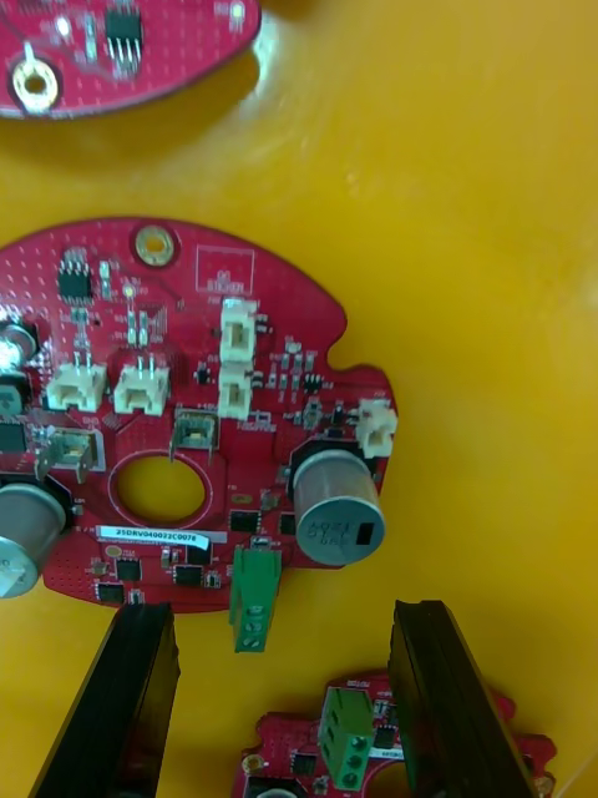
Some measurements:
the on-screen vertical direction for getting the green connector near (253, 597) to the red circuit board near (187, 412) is up
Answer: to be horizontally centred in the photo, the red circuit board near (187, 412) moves right.
